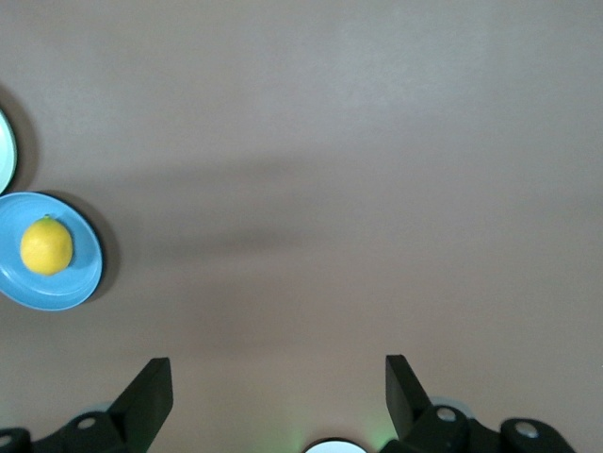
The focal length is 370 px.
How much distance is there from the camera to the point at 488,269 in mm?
571

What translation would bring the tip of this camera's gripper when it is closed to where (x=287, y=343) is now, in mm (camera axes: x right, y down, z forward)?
(-17, 139, 462)

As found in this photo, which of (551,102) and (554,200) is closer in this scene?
(551,102)

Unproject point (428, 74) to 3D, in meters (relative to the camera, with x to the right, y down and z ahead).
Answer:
(0.169, -0.208, 0.491)

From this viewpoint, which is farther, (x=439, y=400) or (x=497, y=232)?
(x=439, y=400)

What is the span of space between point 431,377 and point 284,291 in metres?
0.304

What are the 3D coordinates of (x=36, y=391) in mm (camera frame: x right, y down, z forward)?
(-504, 307, 680)

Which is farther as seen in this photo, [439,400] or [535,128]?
[439,400]

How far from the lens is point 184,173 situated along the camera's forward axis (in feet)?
1.790

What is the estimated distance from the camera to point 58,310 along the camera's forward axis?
0.600 metres

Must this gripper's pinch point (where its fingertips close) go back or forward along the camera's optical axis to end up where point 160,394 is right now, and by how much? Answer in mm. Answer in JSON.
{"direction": "back", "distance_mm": 26}

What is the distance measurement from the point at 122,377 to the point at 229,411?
8.11 inches

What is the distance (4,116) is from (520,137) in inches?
29.14

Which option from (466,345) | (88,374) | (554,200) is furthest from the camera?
(88,374)

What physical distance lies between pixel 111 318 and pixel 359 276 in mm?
431

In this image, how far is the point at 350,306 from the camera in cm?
60.0

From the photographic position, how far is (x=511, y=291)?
580 mm

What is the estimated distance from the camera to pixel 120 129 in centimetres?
53.1

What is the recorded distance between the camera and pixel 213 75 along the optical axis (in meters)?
0.503

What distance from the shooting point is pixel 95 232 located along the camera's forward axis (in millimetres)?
581

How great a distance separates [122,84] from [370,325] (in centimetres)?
52.7

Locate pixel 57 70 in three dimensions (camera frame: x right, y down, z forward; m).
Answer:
(-0.349, -0.223, 0.510)

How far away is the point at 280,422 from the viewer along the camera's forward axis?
0.677 metres

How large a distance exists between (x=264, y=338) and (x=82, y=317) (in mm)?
319

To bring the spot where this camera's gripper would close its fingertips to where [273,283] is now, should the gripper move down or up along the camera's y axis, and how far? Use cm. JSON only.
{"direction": "down", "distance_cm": 3.0}

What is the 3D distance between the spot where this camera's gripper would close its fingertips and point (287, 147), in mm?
405

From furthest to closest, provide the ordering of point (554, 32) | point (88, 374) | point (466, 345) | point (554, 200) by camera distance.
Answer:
point (88, 374), point (466, 345), point (554, 200), point (554, 32)
